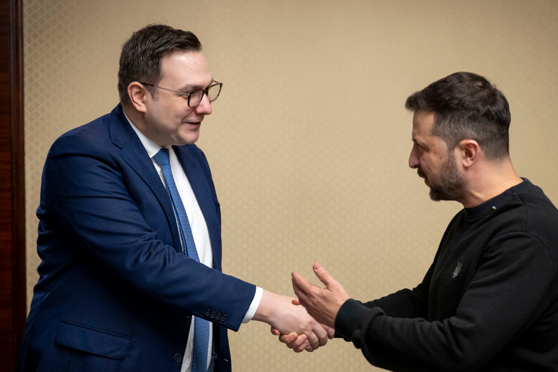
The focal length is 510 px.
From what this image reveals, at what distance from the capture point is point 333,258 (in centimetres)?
290

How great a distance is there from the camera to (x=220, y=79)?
2.78m

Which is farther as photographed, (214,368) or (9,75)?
(9,75)

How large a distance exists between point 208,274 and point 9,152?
1694 mm

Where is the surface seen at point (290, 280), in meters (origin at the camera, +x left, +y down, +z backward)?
(-0.06, 0.53, -2.87)

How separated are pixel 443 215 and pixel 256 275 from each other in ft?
3.71

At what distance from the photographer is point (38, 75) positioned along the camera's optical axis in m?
2.68

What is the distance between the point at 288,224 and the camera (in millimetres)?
2864

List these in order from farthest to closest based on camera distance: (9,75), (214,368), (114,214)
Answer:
(9,75)
(214,368)
(114,214)

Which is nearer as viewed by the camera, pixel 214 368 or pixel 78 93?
pixel 214 368

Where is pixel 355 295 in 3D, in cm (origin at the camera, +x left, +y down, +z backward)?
(-44, 63, -295)

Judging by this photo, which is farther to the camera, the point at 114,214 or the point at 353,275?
the point at 353,275

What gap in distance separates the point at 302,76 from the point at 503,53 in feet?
3.87

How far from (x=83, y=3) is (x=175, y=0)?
473 mm

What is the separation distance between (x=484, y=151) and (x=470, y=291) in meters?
0.39

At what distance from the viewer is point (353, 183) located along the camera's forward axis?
9.50 feet

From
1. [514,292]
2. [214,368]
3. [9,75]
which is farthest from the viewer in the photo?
[9,75]

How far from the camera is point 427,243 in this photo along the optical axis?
2970 mm

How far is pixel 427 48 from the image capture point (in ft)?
9.50

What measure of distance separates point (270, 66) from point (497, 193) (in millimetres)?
1709

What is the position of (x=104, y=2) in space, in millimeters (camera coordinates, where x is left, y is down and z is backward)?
(920, -967, -2702)

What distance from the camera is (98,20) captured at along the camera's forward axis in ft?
8.87

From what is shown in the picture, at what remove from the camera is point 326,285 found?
1450 mm
